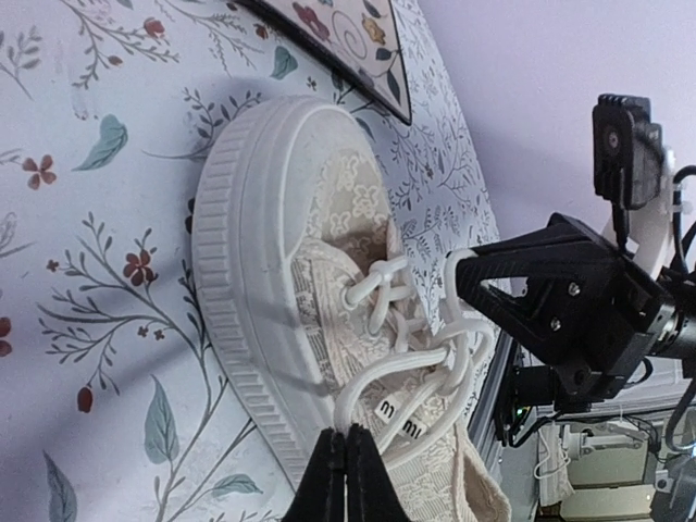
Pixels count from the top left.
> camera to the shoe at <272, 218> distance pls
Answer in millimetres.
119
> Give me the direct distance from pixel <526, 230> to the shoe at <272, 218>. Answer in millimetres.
604
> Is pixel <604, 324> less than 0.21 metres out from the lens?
yes
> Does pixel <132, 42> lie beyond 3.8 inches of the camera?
yes
